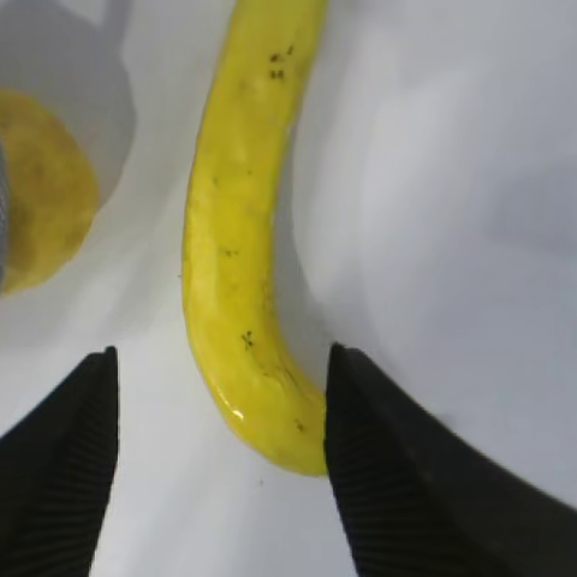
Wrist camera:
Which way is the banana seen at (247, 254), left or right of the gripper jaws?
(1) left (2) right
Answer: (2) right
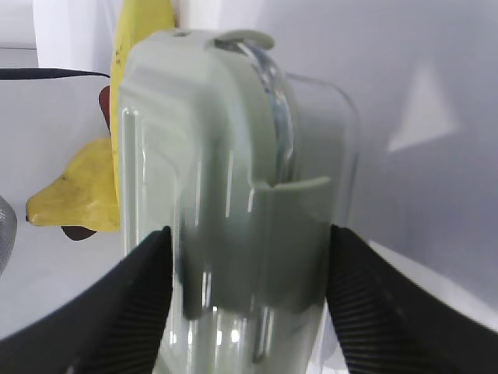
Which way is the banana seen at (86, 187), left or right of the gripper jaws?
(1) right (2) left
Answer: (2) left
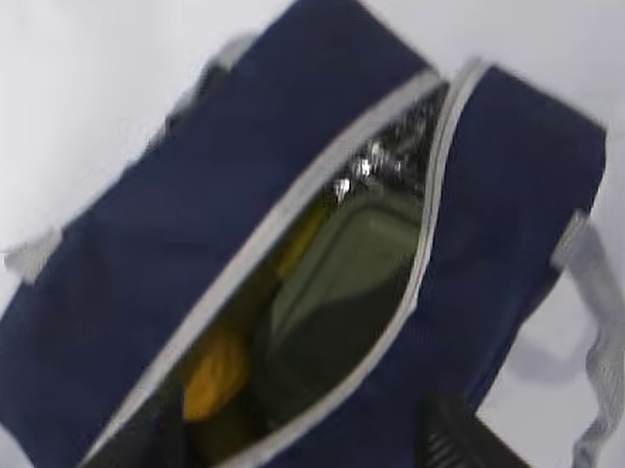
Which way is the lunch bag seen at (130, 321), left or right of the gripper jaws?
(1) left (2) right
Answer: (1) left
